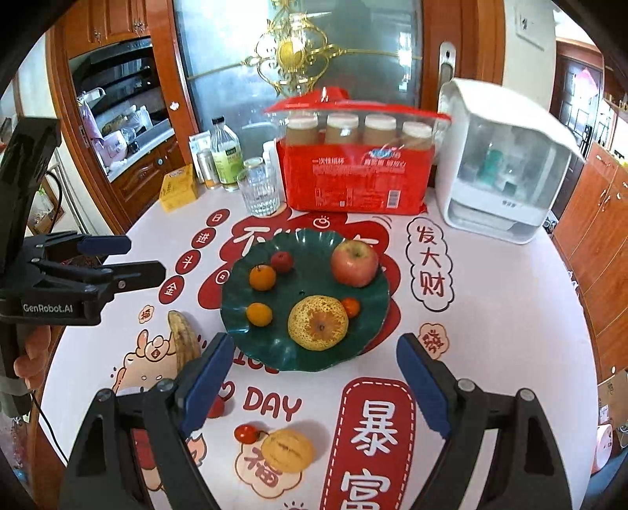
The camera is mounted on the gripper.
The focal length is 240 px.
### How much is the width of the apple?
6.7 centimeters

### What's the camera's distance to the apple?
31.7 centimeters

